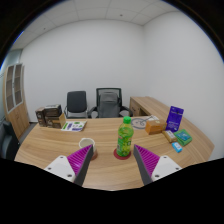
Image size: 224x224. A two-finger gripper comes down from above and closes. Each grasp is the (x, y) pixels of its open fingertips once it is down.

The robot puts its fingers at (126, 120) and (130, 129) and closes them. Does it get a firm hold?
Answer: Yes

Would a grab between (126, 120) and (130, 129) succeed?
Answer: Yes

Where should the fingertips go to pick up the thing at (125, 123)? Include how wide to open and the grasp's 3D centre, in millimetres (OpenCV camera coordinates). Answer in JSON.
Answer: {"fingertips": [[118, 125], [134, 125]], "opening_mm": 65, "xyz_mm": [55, 54, 338]}

